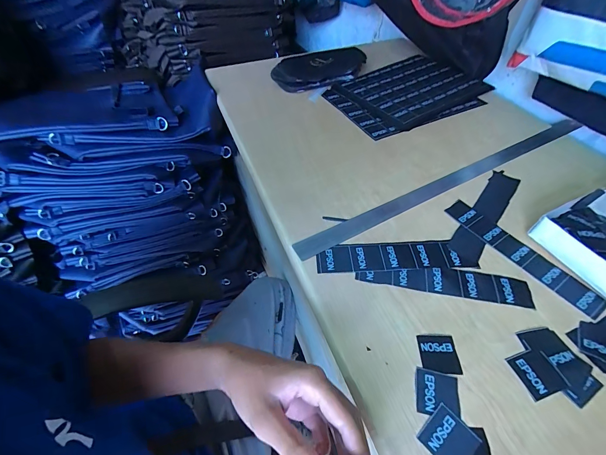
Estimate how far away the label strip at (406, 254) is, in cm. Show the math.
Opposite edges: (317, 268), (477, 262)
Physical span ≈ 20.6 cm
Span in the image = √((477 - 317)² + (268 - 262)²) = 160 px
Focal length ≈ 310 px
Depth = focal length · physical span / span in the image = 310 · 20.6 / 160 = 39.9 cm
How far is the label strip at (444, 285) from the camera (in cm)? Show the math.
Opposite edges: (356, 272), (532, 300)
Physical span ≈ 21.7 cm
Span in the image = √((532 - 356)² + (300 - 272)²) = 178 px
Depth = focal length · physical span / span in the image = 310 · 21.7 / 178 = 37.8 cm
